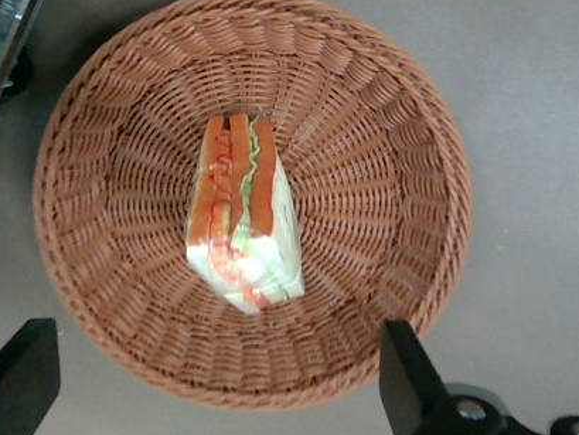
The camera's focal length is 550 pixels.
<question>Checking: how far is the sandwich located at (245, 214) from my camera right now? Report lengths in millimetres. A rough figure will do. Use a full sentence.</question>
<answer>The camera is separated from the sandwich located at (245, 214) by 298 mm.</answer>
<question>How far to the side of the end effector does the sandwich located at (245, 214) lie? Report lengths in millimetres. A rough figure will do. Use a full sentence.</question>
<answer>Measured sideways from the fingers, the position of the sandwich located at (245, 214) is 3 mm to the right.</answer>
